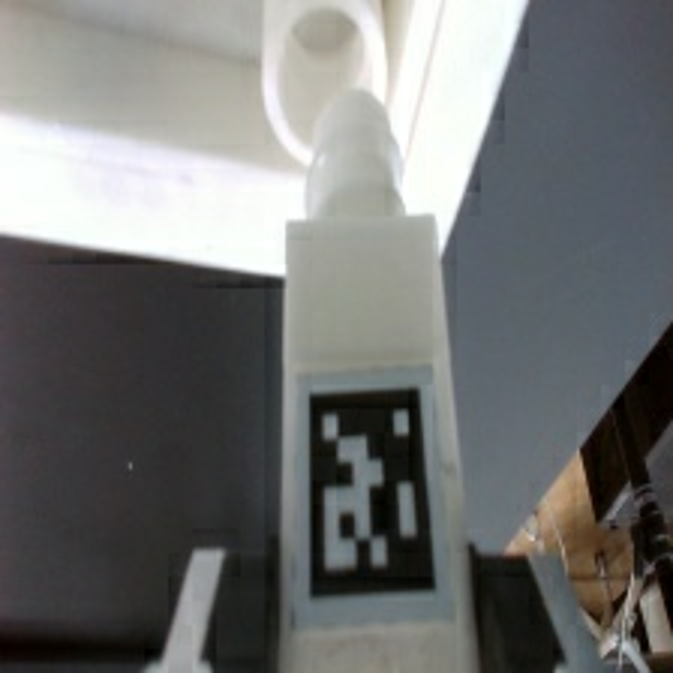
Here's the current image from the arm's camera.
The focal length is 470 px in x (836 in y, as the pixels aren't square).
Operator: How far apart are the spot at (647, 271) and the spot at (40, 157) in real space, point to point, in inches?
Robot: 9.5 inches
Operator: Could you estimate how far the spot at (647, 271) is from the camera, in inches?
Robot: 8.7 inches
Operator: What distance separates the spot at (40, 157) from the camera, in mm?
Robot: 130 millimeters
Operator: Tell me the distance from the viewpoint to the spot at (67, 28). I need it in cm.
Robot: 13.8 centimeters
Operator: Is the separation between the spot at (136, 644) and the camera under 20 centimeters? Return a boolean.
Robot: false
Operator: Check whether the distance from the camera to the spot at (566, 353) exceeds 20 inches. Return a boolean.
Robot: false
